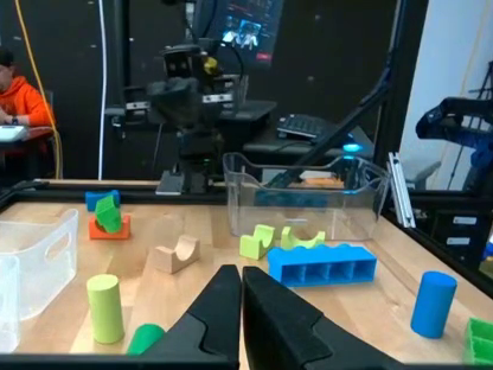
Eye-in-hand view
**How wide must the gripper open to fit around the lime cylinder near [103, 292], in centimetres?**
2.6

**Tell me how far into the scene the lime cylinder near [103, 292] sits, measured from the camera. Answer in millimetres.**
349

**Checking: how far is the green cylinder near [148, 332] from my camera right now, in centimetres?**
33.8

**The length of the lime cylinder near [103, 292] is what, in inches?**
2.6

